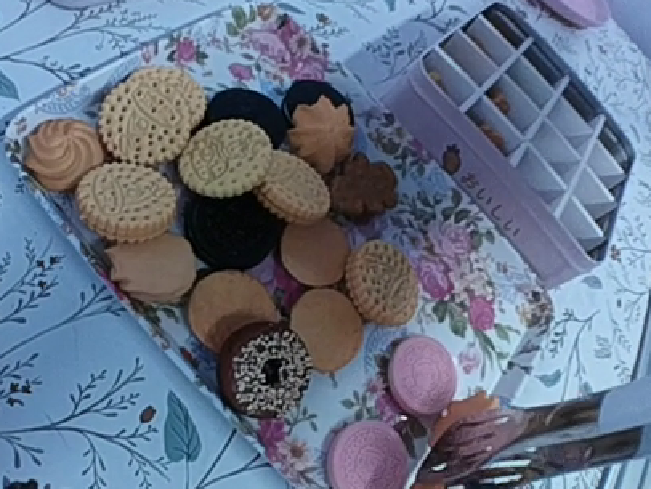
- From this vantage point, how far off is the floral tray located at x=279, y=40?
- Estimated at 35.3 centimeters.
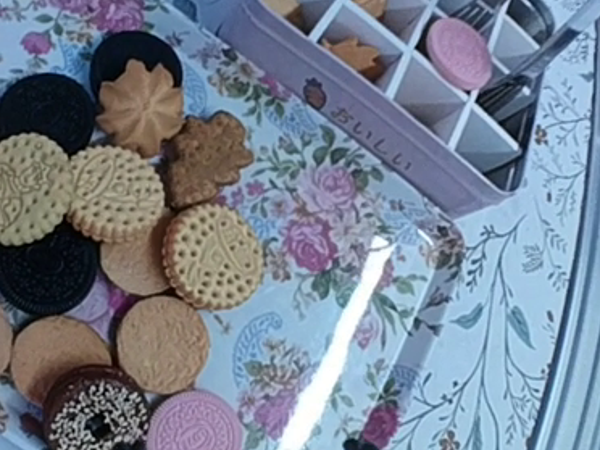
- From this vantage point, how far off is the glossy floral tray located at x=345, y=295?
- Estimated at 28.3 centimeters.
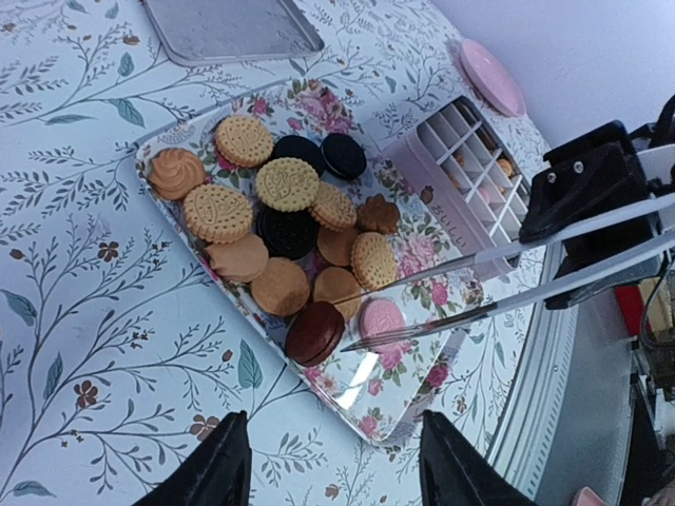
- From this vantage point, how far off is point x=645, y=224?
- Estimated at 14.9 centimeters.
